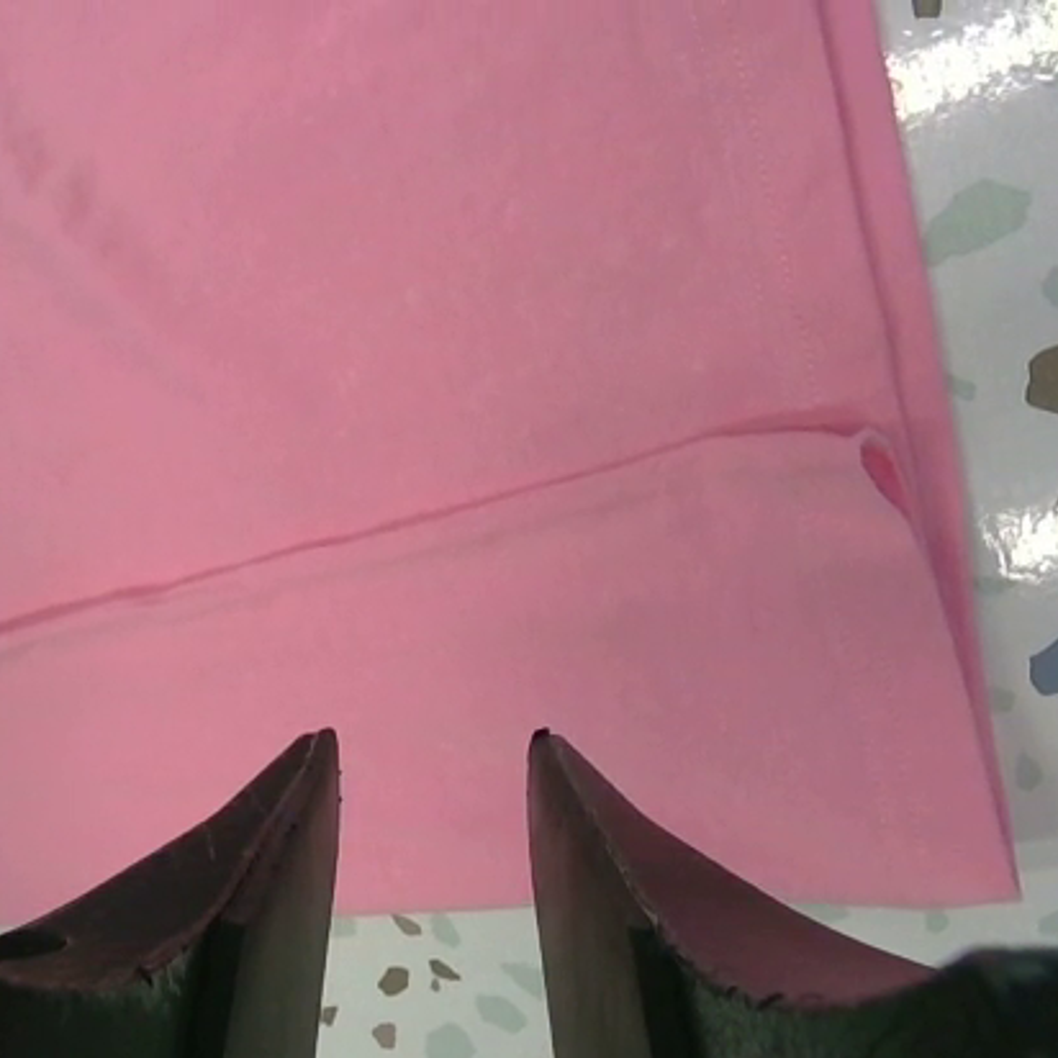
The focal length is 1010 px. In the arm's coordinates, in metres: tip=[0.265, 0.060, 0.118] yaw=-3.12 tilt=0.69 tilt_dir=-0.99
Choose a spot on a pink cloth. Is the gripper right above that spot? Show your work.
Pink cloth: at (240, 335)
Where the gripper would land: (616, 583)
Error right in the image: about -0.101 m
Error up in the image: about 0.056 m
Image right, in the arm's axes = (cos(yaw), sin(yaw)) = (cos(-3.12), sin(-3.12)) = (-1.000, -0.022)
Image up, in the arm's axes = (-sin(yaw), cos(yaw)) = (0.022, -1.000)
Move = error right * image right + error up * image up = -0.101 * (-1.000, -0.022) + 0.056 * (0.022, -1.000) = (0.102, -0.054) m
Target = tip + move = (0.265, 0.060) + (0.102, -0.054) = (0.367, 0.006) m
Length of the move = sqrt(0.102^2 + (-0.054)^2) = 0.115 m
Lined up (within 0.02 m)? 0.115 >= 0.02, so no
